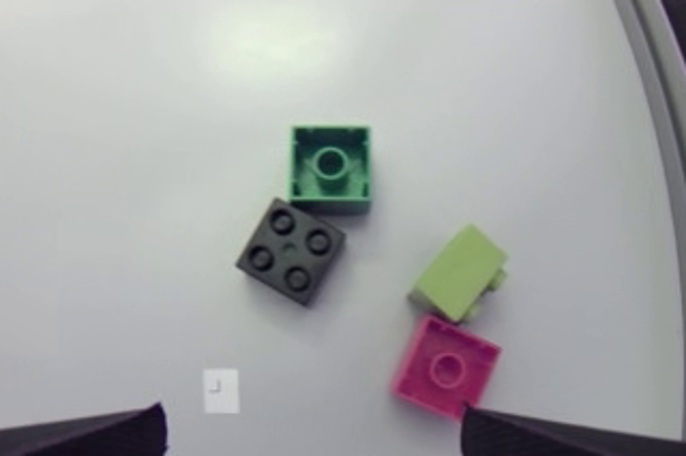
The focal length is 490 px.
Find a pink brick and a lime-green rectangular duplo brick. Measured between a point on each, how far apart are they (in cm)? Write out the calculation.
Pink brick: at (449, 358), depth ≈ 17.5 cm
Lime-green rectangular duplo brick: at (464, 275), depth ≈ 16.5 cm
Difference in the image plane ≈ 3.1 cm
Depth difference = 17.5 - 16.5 = 1.0 cm
Total distance = √(difference in the image plane² + depth difference²) = √(3.1² + 1.0²) = 3.3 cm
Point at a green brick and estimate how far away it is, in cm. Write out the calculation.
Pixel: (329, 148)
Opposite edges: (292, 170), (369, 170)
Size in pixels = 369 - 292 = 77 px
Physical size ≈ 3.1 cm
Depth = focal length × physical size / size in pixels = 490 × 3.1 / 77 = 19.7 cm
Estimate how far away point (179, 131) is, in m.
0.212
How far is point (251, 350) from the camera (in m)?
0.199
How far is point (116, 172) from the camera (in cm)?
21.2
